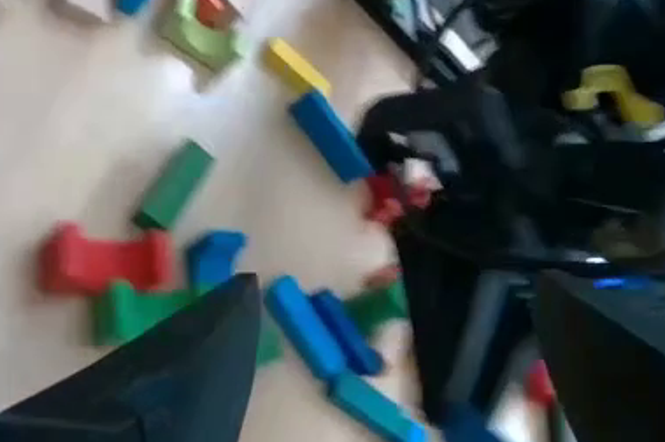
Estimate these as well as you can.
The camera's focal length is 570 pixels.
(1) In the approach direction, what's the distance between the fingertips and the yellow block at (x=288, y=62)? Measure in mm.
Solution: About 438 mm along the axis.
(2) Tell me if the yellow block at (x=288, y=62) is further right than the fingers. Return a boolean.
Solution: False
